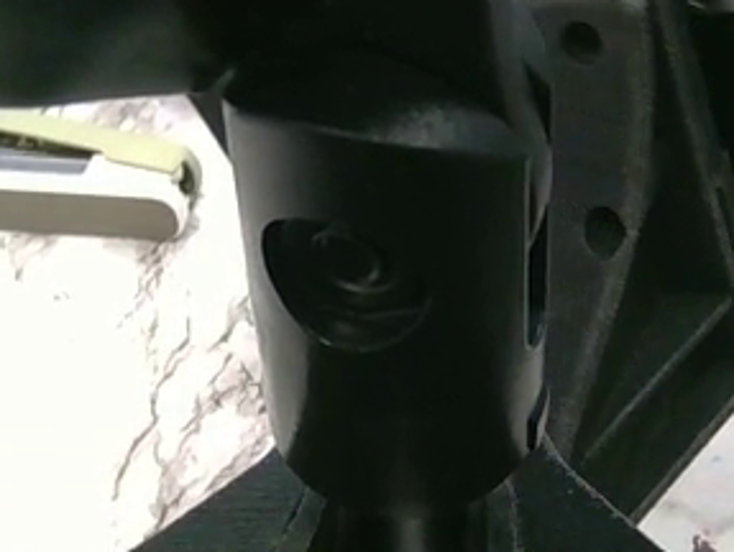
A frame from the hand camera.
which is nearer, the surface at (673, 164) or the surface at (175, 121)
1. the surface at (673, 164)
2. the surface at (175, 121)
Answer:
1
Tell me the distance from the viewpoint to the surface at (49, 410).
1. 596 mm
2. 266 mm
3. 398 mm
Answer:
3
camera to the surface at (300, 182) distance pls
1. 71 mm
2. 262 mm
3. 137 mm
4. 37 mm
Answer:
1
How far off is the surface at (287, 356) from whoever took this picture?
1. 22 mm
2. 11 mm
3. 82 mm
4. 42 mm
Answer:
3
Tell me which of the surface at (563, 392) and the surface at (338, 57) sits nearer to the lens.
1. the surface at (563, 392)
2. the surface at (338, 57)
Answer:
2
